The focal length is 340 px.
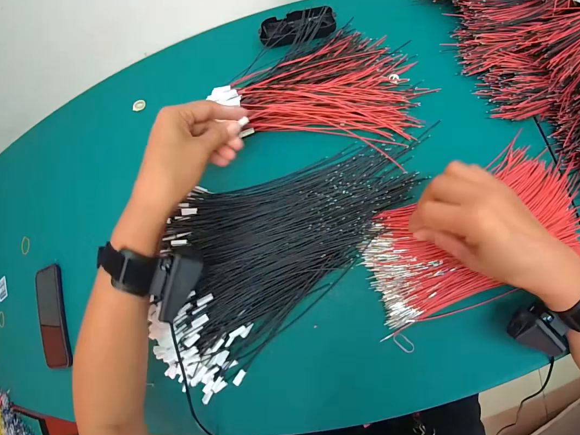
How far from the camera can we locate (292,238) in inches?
13.06

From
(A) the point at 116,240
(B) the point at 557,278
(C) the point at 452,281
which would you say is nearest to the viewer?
(B) the point at 557,278

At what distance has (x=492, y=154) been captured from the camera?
322 mm

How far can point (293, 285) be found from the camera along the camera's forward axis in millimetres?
331

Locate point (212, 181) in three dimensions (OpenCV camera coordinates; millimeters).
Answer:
(-95, -42, 397)

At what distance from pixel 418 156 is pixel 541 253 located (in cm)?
18.4

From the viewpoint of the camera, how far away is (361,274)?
0.324 m

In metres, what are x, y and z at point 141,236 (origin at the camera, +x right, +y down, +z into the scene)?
(-0.124, 0.017, 0.257)

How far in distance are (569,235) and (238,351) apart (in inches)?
14.79

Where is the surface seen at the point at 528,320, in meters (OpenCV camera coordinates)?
(0.196, 0.093, 0.220)

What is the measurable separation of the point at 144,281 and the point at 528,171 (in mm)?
405

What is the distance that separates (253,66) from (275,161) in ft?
0.448

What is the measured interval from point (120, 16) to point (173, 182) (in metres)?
0.513

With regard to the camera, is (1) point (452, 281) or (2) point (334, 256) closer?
(1) point (452, 281)

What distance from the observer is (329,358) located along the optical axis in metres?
0.312

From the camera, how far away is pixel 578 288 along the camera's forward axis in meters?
0.187

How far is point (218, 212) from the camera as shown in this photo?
14.45 inches

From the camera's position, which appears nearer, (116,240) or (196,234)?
(116,240)

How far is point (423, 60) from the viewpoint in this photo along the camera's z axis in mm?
378

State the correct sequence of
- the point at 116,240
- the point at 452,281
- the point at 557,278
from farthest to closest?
the point at 452,281, the point at 116,240, the point at 557,278

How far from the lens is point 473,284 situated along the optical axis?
0.275 meters

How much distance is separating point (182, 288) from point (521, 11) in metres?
0.509

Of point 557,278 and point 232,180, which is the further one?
point 232,180
